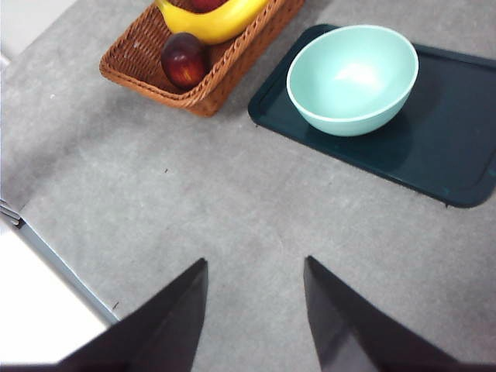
The forward offset of the plum from the gripper's fingertips along the gripper's axis is 34 centimeters.
The gripper's vertical error to the plum, expressed in its own frame, is 6 centimeters up.
The arm's lateral step to align the jaws with the plum is 8 centimeters left.
